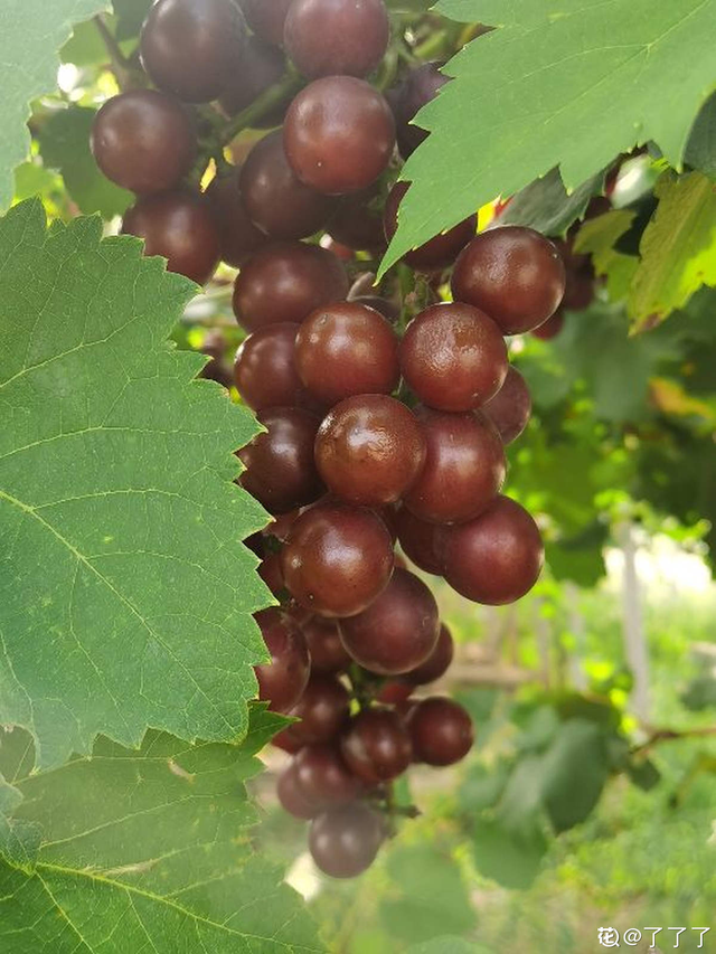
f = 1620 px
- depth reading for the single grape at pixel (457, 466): 29.8 centimeters.
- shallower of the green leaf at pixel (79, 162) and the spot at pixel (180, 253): The spot at pixel (180, 253).
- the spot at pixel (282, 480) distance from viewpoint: 30.6 centimeters.
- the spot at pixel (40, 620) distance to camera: 28.0 centimeters.
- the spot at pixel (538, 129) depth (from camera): 27.0 centimeters.
